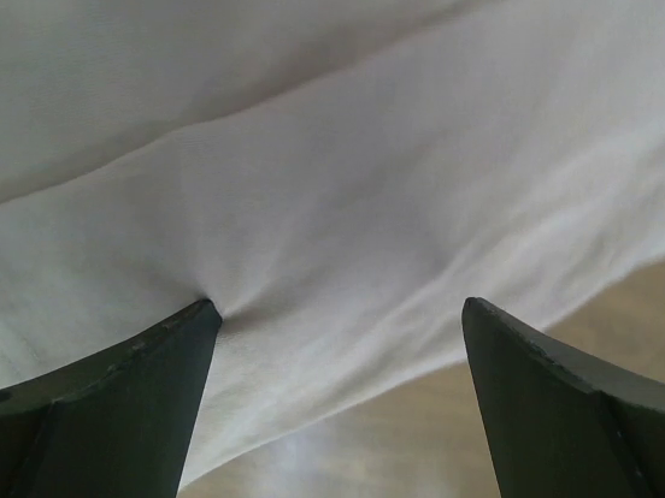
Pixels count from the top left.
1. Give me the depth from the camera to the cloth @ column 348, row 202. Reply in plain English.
It's 14.6 centimeters away.
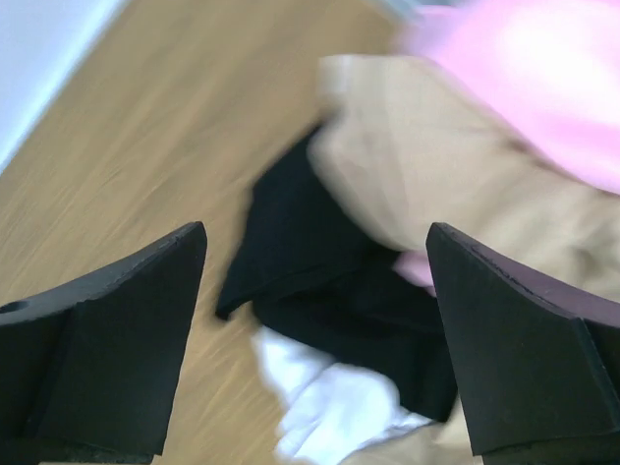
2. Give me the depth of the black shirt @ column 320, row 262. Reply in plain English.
It's 33.1 centimeters away.
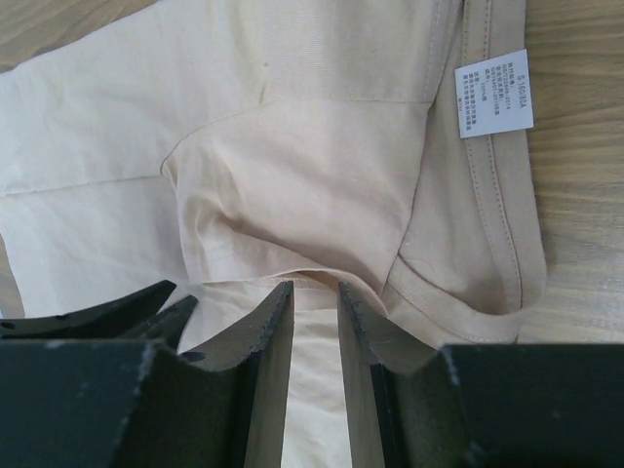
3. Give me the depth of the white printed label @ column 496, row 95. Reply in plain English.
It's 17.4 centimeters away.
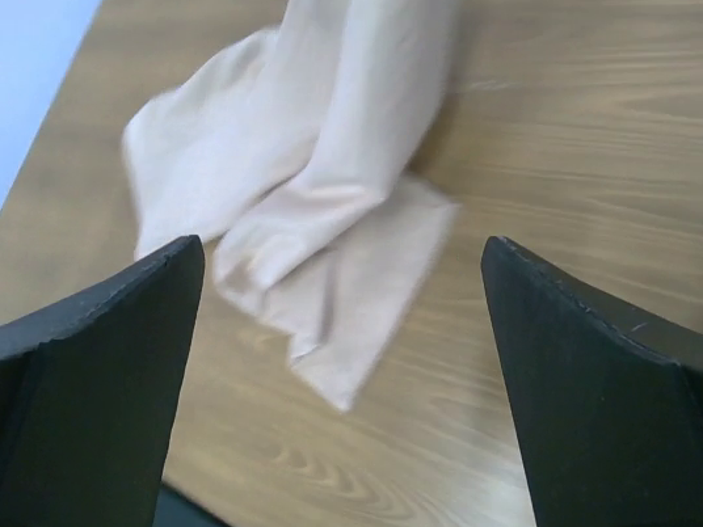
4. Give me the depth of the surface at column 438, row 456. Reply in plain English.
It's 36.1 centimeters away.
